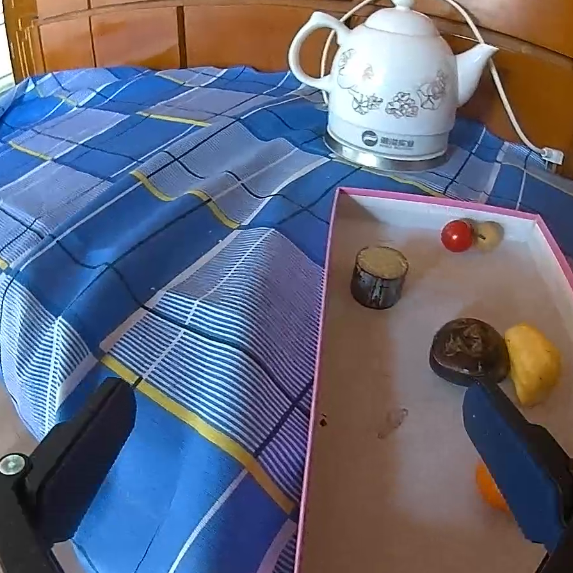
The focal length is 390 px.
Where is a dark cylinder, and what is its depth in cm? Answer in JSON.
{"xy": [379, 276], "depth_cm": 23.9}
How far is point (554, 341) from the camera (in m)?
0.233
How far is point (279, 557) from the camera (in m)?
0.142
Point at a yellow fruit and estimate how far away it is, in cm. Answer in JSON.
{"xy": [534, 363], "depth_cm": 18.8}
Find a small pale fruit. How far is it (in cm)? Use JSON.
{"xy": [489, 235], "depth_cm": 29.4}
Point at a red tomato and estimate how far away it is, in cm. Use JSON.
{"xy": [457, 236], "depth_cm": 28.6}
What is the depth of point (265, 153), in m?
0.408
